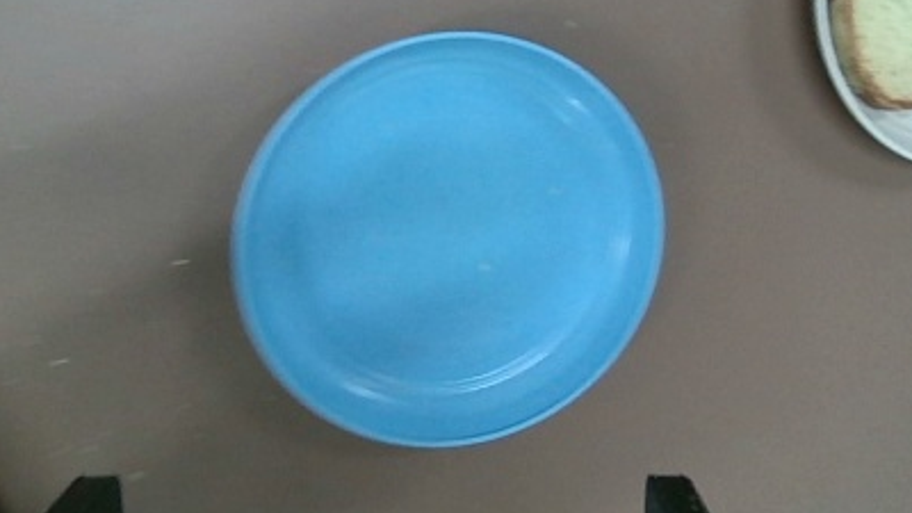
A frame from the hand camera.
Along the horizontal axis, is the gripper to the left of the blue plate @ x=448, y=229? (Y/N)
Y
With a forward move of 40 centimetres, do the fingertips end up short of where they'd be level with the blue plate @ x=448, y=229? (Y/N)
N
